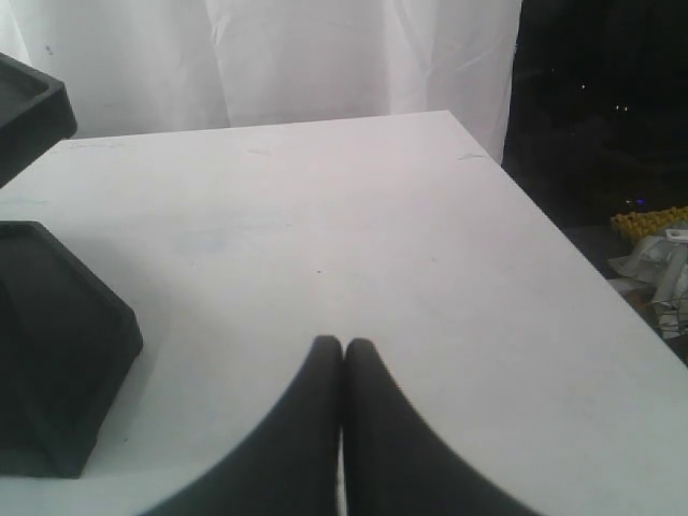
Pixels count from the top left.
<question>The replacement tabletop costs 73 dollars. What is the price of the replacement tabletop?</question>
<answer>The replacement tabletop costs 73 dollars.</answer>
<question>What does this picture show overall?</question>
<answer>A robot gripper's view of a mostly bare white table, with a black object at the left, a pale translucent sheet behind, and a dark area with some clutter at the right.</answer>
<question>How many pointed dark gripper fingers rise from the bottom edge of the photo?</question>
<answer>Two</answer>
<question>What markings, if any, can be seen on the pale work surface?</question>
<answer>It is mostly plain, with a few small dark specks and faint marks.</answer>
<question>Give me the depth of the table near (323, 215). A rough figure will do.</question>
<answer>0.50 m</answer>
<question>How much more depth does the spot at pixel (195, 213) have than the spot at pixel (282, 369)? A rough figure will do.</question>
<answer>0.18 m</answer>
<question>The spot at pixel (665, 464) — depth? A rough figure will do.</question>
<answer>0.28 m</answer>
